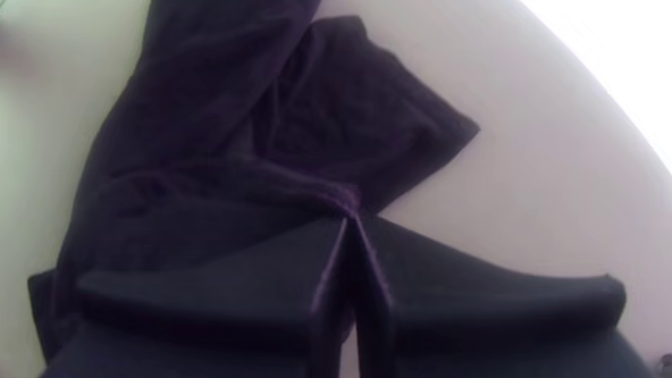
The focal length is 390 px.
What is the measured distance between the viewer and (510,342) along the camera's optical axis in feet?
0.134

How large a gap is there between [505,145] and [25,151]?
17.87 inches

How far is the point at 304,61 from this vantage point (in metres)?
0.342

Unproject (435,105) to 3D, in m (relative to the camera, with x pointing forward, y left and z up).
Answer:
(0.336, -0.089, 0.074)

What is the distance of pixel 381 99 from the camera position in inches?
13.07

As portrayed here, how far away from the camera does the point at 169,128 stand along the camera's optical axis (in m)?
0.284

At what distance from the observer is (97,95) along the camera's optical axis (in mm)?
314

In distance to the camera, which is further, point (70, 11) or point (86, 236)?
point (70, 11)

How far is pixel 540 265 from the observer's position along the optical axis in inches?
11.50

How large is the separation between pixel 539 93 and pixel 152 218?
0.379 metres

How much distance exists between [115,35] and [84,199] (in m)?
0.186

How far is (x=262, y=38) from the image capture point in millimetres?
340

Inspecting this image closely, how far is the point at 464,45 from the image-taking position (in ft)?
1.233

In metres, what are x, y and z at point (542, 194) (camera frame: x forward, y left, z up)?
(0.317, -0.184, -0.011)

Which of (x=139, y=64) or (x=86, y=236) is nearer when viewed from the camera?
(x=86, y=236)

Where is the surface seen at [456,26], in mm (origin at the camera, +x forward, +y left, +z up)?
(386, -133, 175)

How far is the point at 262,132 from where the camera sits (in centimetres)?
30.6

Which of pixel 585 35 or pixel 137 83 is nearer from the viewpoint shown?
pixel 137 83

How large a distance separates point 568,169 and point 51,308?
0.456 meters

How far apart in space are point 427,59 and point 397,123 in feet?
0.302

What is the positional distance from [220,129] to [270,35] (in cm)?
11.6
